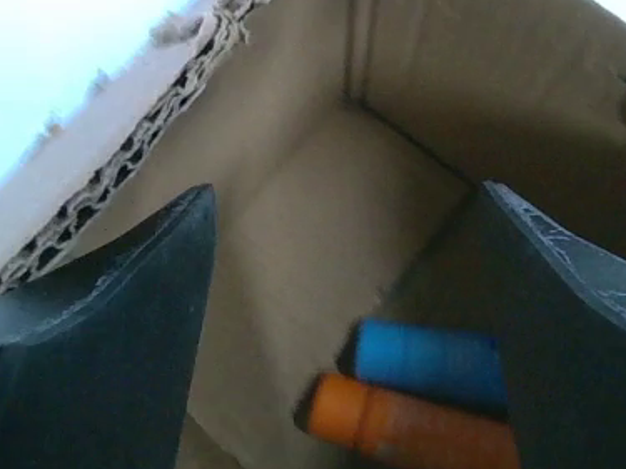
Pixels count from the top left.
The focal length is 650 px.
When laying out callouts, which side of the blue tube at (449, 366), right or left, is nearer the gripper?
Left
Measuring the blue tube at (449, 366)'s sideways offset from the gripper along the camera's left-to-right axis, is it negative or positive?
Positive
